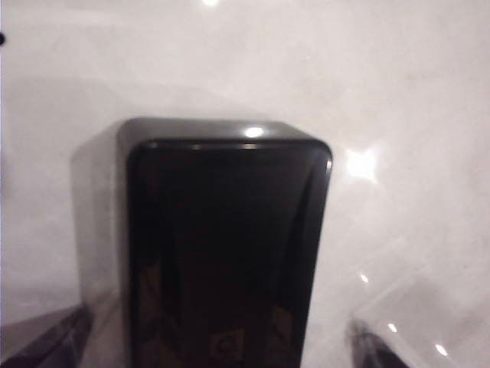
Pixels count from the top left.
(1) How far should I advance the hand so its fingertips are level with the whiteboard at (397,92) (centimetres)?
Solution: 5.6
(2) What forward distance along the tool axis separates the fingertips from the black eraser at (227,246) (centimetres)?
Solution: 0.5
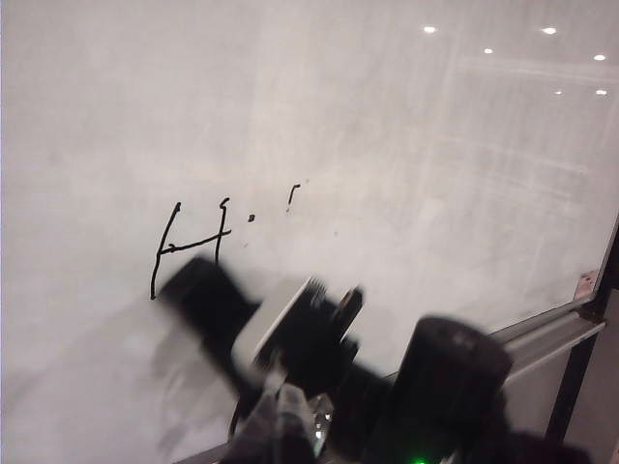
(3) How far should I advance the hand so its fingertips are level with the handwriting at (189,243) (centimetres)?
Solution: 24.2
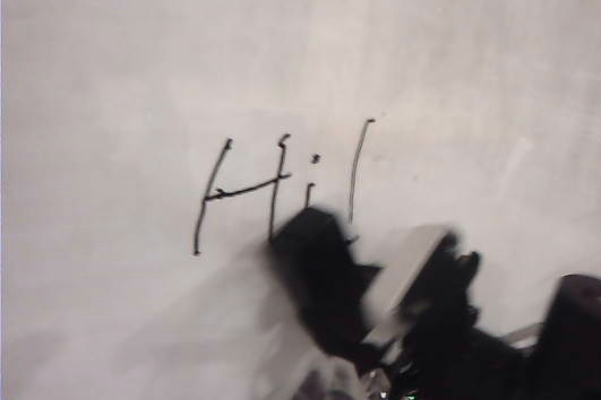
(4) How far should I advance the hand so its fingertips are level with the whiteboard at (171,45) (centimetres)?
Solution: 22.4
